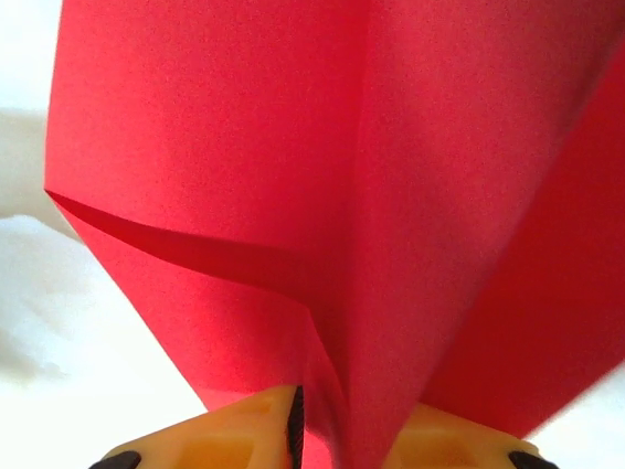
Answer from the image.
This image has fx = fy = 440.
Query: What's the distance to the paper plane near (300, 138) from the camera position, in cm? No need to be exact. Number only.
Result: 8
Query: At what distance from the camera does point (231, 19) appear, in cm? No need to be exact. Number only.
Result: 8
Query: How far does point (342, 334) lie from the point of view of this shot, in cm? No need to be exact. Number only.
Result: 9
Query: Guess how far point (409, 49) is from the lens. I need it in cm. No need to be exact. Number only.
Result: 7
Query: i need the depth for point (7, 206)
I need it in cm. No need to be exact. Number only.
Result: 10
